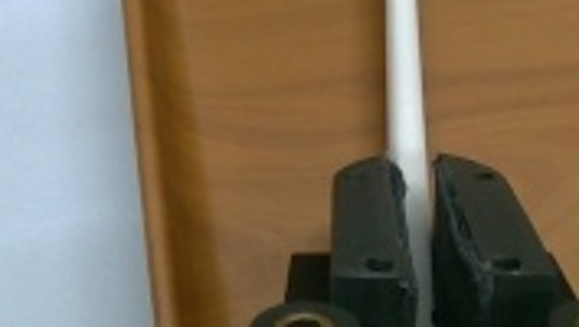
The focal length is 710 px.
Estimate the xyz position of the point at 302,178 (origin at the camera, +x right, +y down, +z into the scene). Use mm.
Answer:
(2, 3, 118)

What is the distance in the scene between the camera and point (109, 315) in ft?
0.36

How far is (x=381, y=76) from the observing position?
0.13 meters

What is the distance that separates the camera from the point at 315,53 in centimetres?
12.9

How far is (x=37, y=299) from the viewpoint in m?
0.11

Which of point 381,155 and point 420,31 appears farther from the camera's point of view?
point 420,31

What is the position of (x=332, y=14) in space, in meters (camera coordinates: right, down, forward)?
(0.008, -0.028, 0.133)

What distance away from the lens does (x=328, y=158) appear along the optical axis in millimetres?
120

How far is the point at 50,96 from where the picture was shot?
128 millimetres

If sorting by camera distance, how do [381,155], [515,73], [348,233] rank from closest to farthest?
1. [348,233]
2. [381,155]
3. [515,73]

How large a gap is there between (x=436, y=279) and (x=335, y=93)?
0.04 meters

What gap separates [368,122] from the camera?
0.12 meters

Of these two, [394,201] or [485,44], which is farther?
[485,44]

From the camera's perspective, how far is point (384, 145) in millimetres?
119

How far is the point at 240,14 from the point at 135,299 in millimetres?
55

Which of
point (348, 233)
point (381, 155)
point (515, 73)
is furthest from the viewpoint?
point (515, 73)

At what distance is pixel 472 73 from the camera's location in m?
0.13

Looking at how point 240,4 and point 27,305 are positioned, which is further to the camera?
point 240,4

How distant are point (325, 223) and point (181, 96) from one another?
34 mm

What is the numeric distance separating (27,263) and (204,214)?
2.9 cm

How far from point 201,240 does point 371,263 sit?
0.139ft

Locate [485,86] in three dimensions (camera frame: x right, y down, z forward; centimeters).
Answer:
(3.6, -1.4, 12.7)
